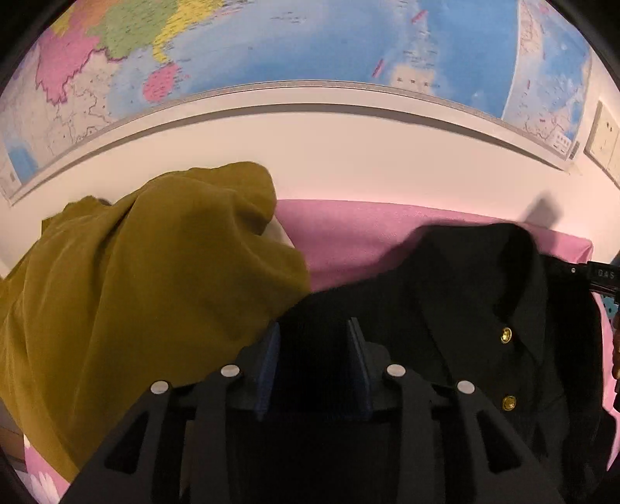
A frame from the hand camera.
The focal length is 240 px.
How much more depth does the point at (322,191) have than the point at (397,89)? Give it in inches. 3.4 in behind.
How much more depth does the point at (407,148) have than the point at (438,80)? Give it in inches. 2.2 in behind.
How much more depth does the point at (188,154) have than the point at (179,109)? Give it in inches. 1.6 in behind.
Depth of the point at (272,62) from the viewer? Give it in inches. It's about 4.8 in away.
